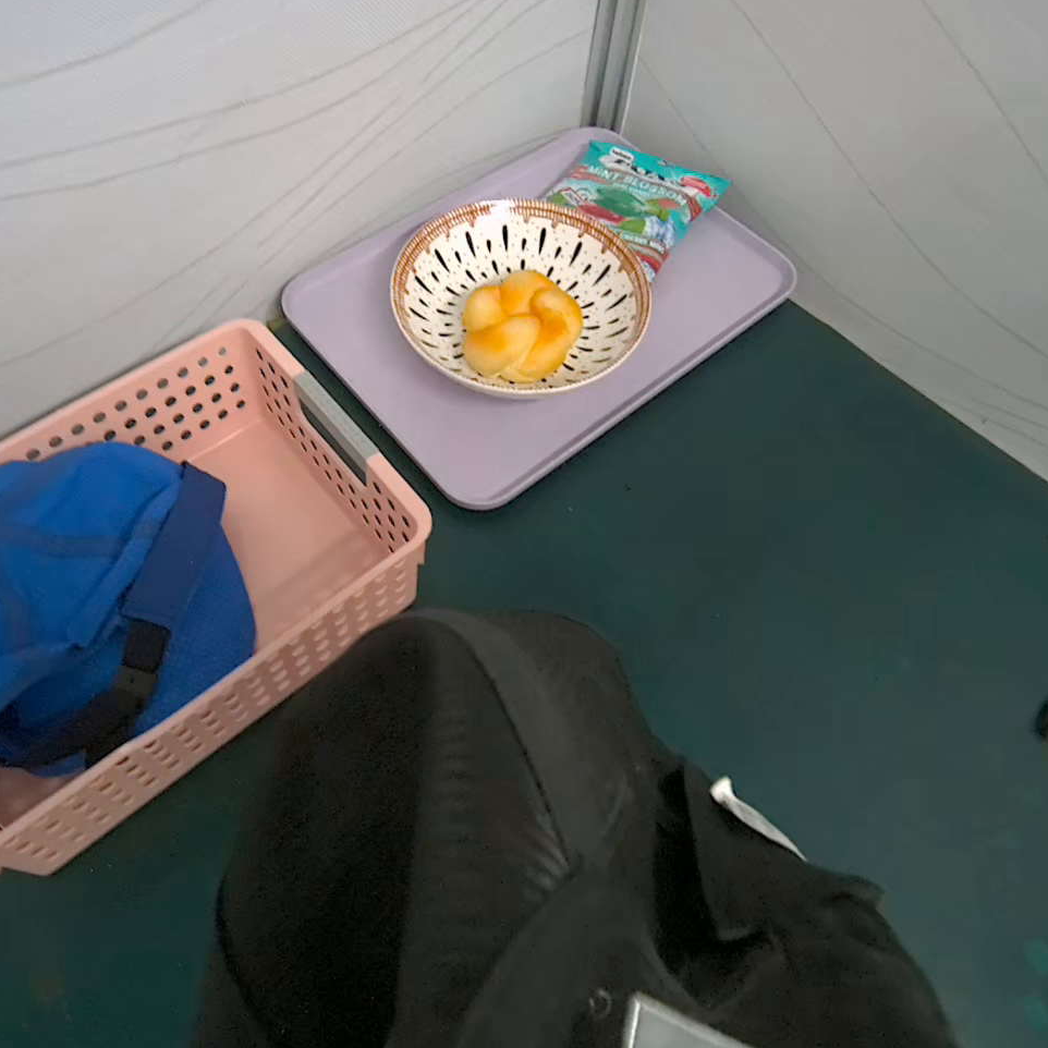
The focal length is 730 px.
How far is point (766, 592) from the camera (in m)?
0.499
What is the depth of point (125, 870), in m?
0.413
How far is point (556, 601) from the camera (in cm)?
49.2
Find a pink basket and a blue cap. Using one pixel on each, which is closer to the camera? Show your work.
Pink basket: at (343, 476), depth ≈ 47.6 cm
Blue cap: at (60, 588), depth ≈ 41.5 cm
Comparison: 41.5 < 47.6
Closer: blue cap
